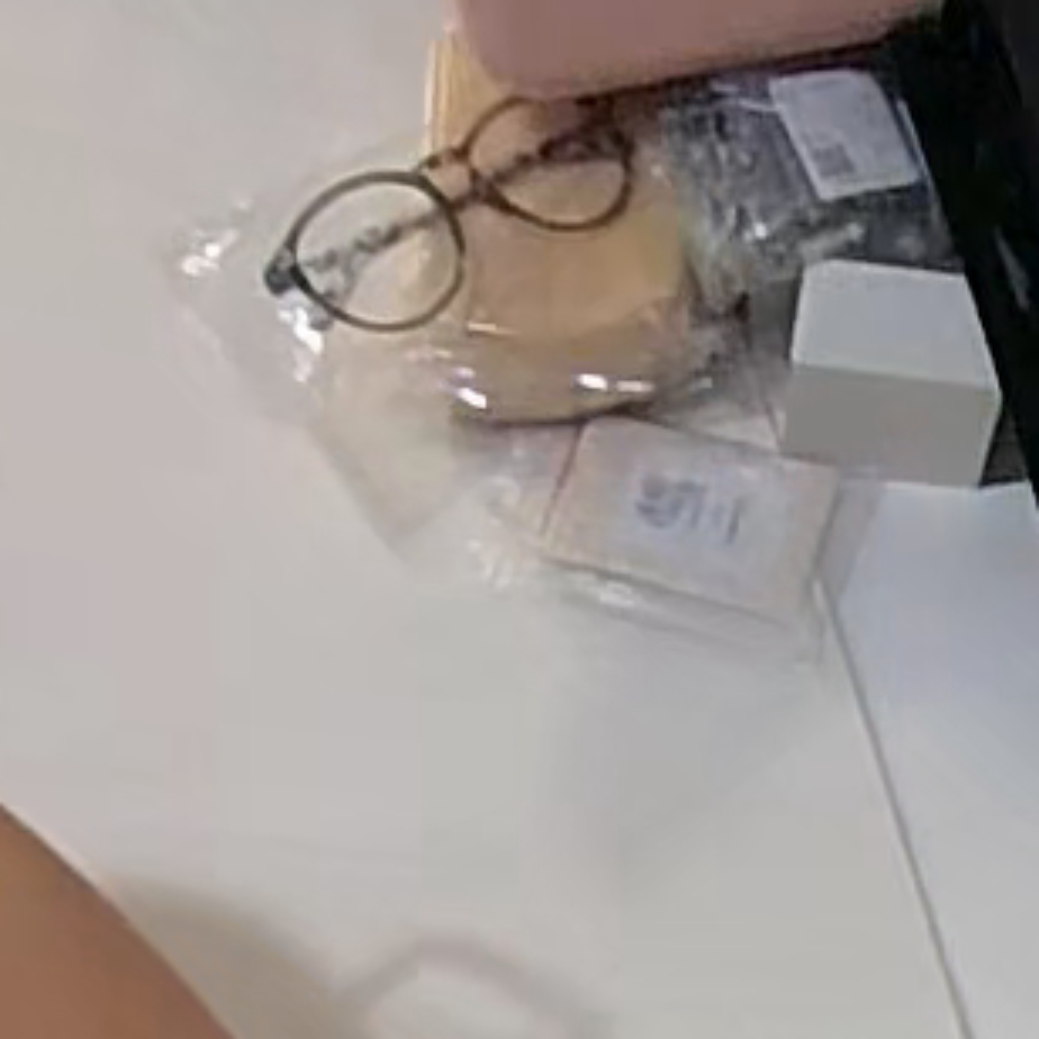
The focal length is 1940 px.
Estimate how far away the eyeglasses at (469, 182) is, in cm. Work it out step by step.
Endpoints: (278, 298), (634, 122)
Actual size ≈ 13.3 cm
Size in pixels = √((634 − 278)² + (298 − 122)²) = 397 px
Depth = focal length × actual size ÷ size in pixels = 1940 × 13.3 ÷ 397 = 65.0 cm
